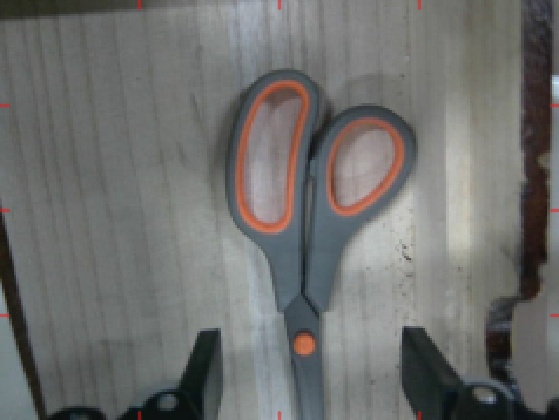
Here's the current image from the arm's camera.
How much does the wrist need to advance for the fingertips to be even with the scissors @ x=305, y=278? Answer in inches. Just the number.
1.6
